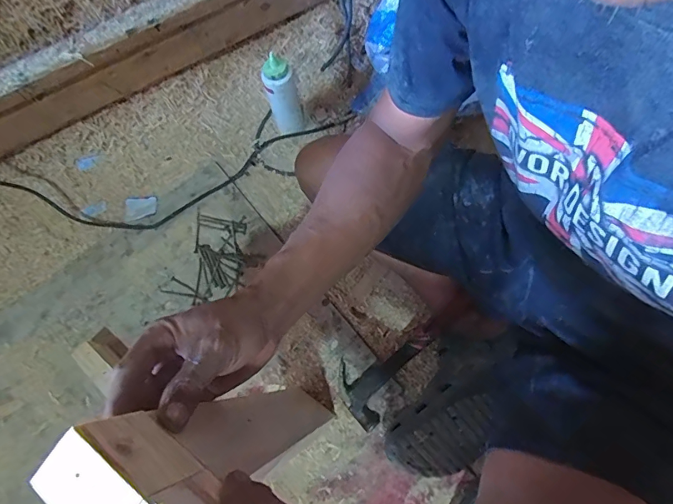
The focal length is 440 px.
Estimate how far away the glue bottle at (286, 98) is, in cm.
80.1
